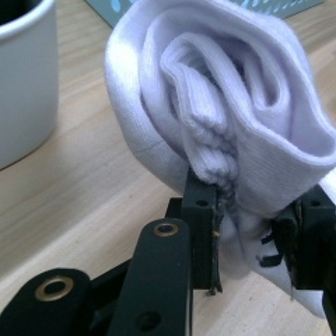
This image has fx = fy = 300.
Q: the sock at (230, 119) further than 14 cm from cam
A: no
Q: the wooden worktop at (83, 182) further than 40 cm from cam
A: no
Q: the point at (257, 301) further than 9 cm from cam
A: yes
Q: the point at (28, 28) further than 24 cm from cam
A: no
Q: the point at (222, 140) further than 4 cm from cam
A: yes
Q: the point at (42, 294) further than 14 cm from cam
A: no
